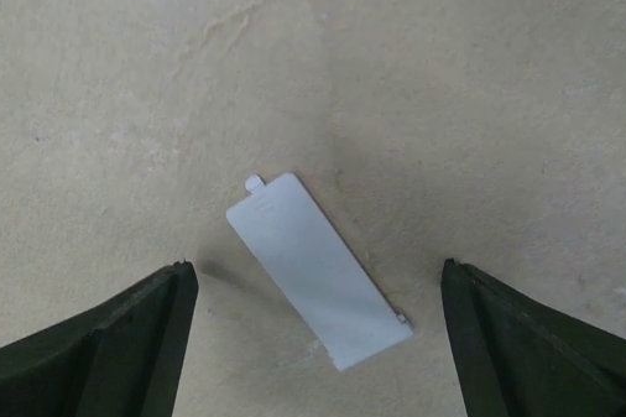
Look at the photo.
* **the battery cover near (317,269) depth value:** 16 centimeters
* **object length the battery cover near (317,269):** 7 centimeters
